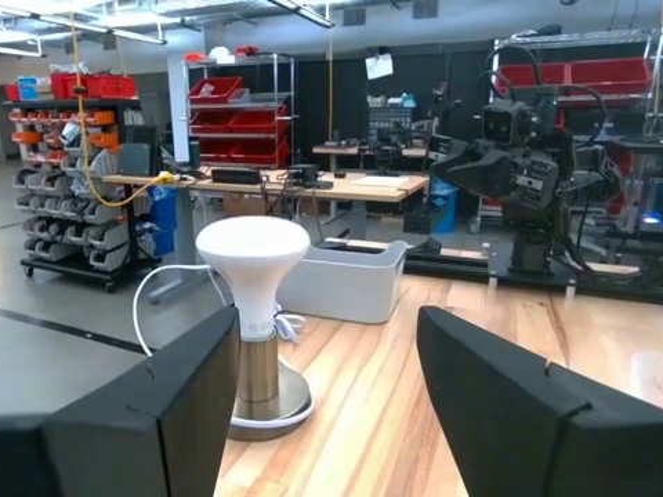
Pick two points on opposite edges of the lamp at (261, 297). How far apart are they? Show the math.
Real size: about 18.8 cm
Edges: (248, 216), (285, 433)
Size in pixels = sqrt((285 - 248)^2 + (433 - 216)^2) = 220 px
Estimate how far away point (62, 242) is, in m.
3.222
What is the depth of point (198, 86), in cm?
558.5
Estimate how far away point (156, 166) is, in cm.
278.8
